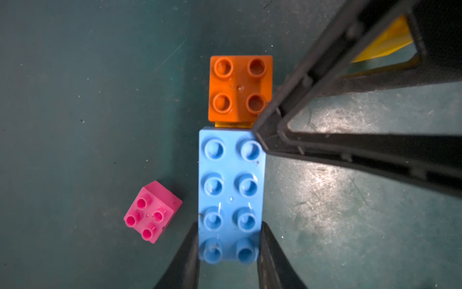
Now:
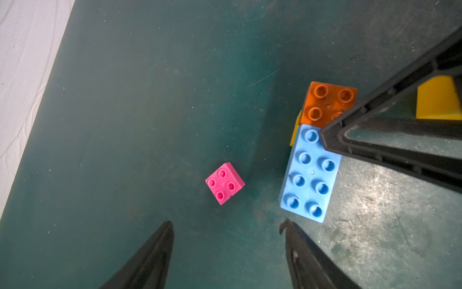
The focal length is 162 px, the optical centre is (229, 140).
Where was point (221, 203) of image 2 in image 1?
[153, 241]
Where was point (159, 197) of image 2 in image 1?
[76, 258]
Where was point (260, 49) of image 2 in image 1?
[153, 19]
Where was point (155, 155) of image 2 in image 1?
[51, 204]
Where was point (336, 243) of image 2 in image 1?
[300, 232]
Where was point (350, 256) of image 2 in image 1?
[317, 240]
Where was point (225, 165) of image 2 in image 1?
[144, 189]
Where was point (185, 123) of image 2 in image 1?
[81, 147]
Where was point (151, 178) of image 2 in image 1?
[55, 236]
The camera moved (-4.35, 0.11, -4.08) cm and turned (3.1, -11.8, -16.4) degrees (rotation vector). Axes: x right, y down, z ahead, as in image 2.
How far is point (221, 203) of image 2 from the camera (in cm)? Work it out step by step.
Same point in image 1: (153, 241)
Lens distortion: small, but non-square pixels can throw off triangulation
Estimated depth ≈ 17.7 cm
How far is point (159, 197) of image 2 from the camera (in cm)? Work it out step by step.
Same point in image 1: (76, 258)
Lens distortion: small, but non-square pixels can throw off triangulation
Estimated depth ≈ 22.1 cm
